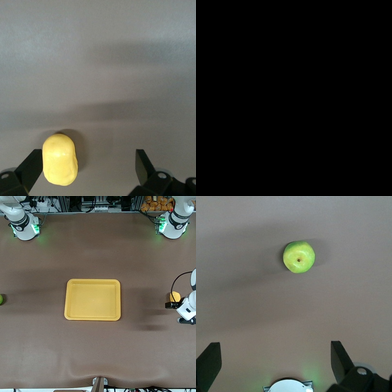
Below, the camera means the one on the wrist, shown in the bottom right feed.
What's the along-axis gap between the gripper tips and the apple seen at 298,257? That'd be 29.7 cm.
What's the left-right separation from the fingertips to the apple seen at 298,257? 3.8 cm right.
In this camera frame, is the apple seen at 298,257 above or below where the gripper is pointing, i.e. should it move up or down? Up, in its own frame.
